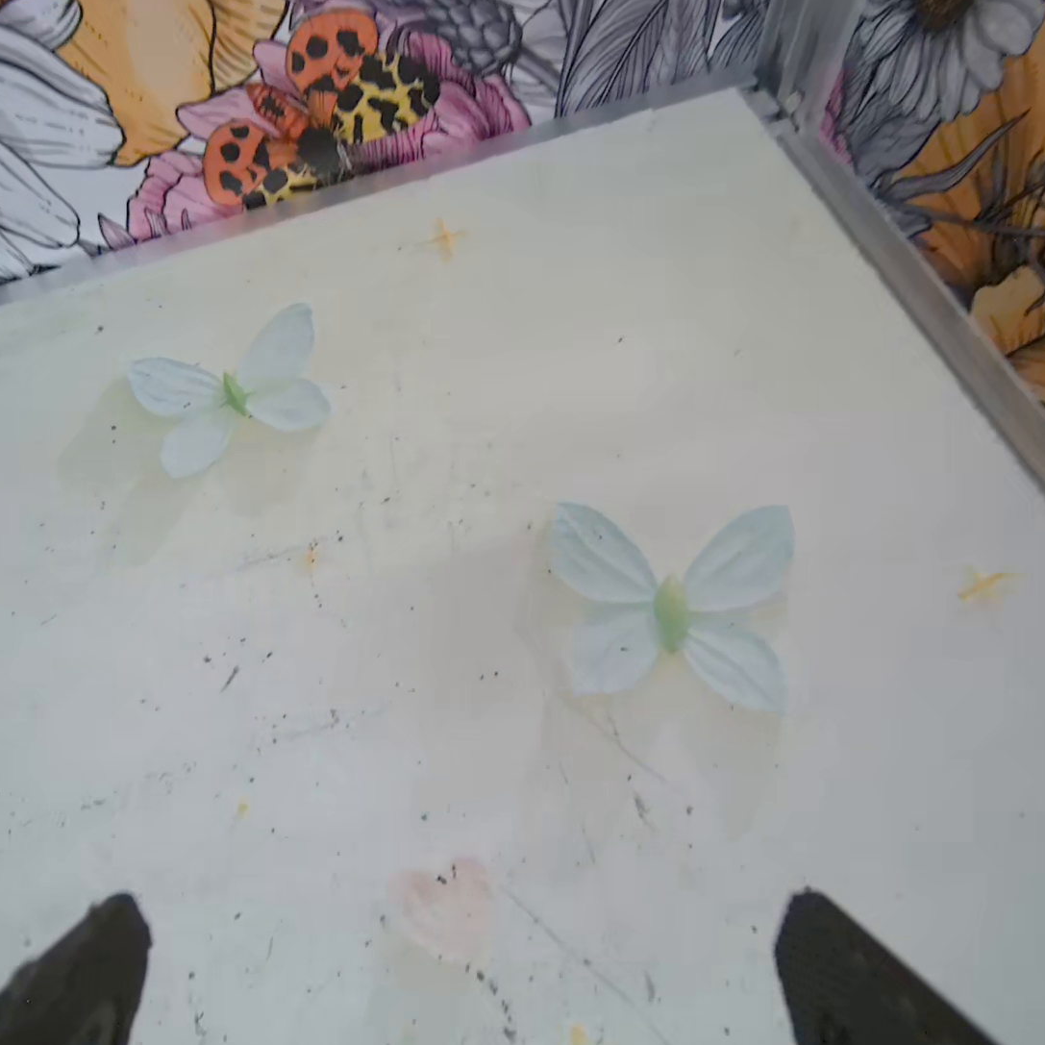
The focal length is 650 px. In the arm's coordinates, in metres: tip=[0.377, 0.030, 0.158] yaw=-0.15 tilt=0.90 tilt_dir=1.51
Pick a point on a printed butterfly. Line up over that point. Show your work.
Printed butterfly: pixel (368, 91)
Where the gripper would land: (507, 896)
Error right in the image ~ -0.066 m
Error up in the image ~ 0.402 m
Image right, in the arm's axes = (cos(yaw), sin(yaw)) = (cos(-0.15), sin(-0.15)) = (0.989, -0.149)
Image up, in the arm's axes = (-sin(yaw), cos(yaw)) = (0.149, 0.989)
Move = error right * image right + error up * image up = -0.066 * (0.989, -0.149) + 0.402 * (0.149, 0.989) = (-0.005, 0.407) m
Target = tip + move = (0.377, 0.030) + (-0.005, 0.407) = (0.372, 0.437) m
Length of the move = sqrt((-0.005)**2 + 0.407**2) = 0.407 m
Already lined up (within 0.02 m)? 0.407 >= 0.02, so no
